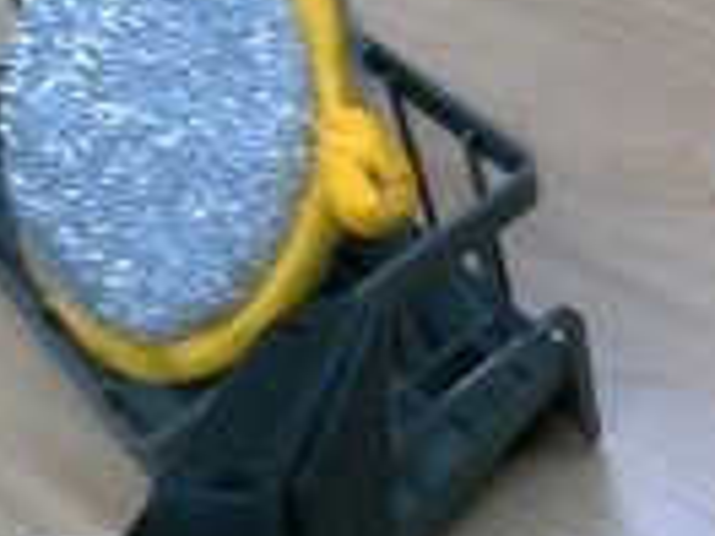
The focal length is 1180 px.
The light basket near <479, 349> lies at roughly 27 centimeters from the camera.
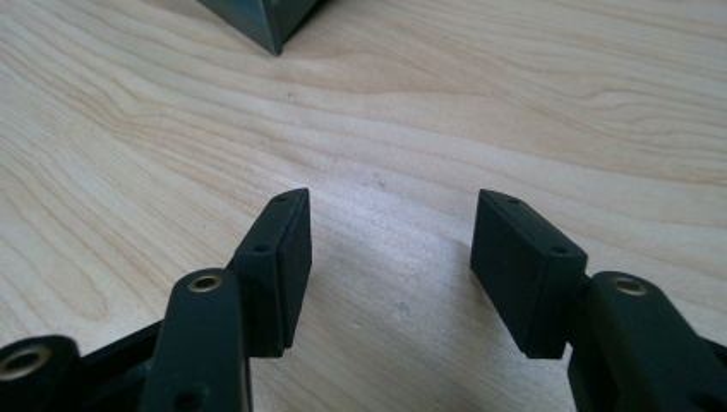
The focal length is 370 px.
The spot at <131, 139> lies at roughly 14 centimeters from the camera.
